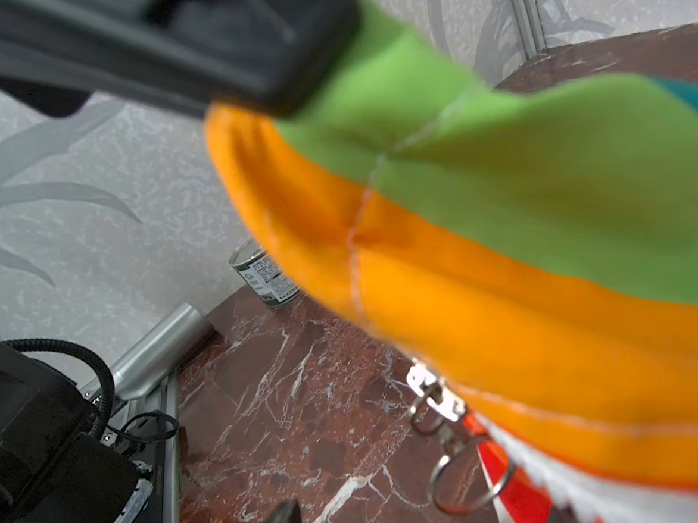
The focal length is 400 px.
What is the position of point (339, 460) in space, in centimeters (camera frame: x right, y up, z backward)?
(-0.5, -12.5, -26.5)

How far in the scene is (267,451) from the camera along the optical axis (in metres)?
0.31

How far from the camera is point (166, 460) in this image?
0.38 metres

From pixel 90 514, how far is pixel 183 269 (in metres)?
0.36

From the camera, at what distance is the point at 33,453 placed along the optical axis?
0.921 ft

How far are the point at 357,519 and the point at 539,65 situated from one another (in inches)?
25.44

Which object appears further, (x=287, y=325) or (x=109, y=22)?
(x=287, y=325)

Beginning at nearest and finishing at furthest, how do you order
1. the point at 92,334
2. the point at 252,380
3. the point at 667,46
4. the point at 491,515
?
1. the point at 491,515
2. the point at 252,380
3. the point at 667,46
4. the point at 92,334

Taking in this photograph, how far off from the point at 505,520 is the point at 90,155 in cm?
60.1

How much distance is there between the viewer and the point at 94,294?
60.9cm

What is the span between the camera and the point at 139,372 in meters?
0.48

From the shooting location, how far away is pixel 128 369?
47.9cm

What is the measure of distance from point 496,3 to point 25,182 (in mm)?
714

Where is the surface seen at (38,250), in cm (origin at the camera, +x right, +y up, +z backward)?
(-37.9, 1.0, -58.0)

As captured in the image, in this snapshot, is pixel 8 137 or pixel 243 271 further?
pixel 8 137

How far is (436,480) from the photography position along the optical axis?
0.673 ft

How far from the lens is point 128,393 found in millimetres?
478

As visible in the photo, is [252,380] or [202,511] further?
[252,380]

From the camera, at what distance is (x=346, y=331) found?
0.37 m

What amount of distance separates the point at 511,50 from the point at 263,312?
0.60 meters

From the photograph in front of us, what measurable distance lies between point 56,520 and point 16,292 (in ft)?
1.23

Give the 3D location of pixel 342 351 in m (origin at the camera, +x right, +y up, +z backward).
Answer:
(-0.003, -0.074, -0.350)

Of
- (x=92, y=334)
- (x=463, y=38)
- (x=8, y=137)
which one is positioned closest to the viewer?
(x=8, y=137)
